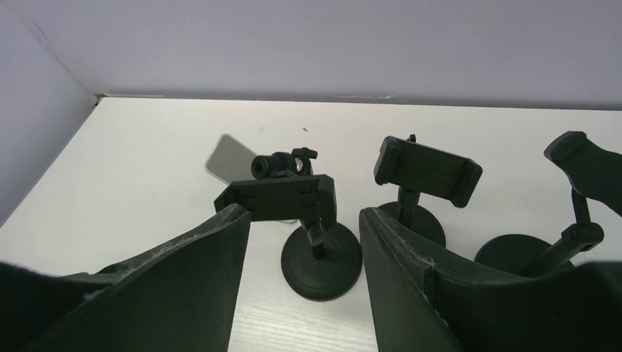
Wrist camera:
Query: The spot at pixel column 97, row 311 and the spot at pixel column 119, row 148: distance? (in centimeters)
Result: Roughly 69.8 cm in a straight line.
Query: The spot at pixel column 367, row 181 and the spot at pixel column 499, row 251: distance? (in centimeters)
Result: Roughly 20.0 cm in a straight line.
Query: The spot at pixel column 240, row 312 and the spot at pixel column 331, row 334: distance? (in centimeters)
Result: Roughly 12.3 cm in a straight line.
Query: Estimate depth: the spot at pixel column 410, row 203. (in centimeters)
Result: The camera is 32.8 cm from the spot at pixel column 410, row 203.
Query: For the spot at pixel column 97, row 311 and the spot at pixel column 499, row 251, which is farther from the camera?
Result: The farther one is the spot at pixel column 499, row 251.
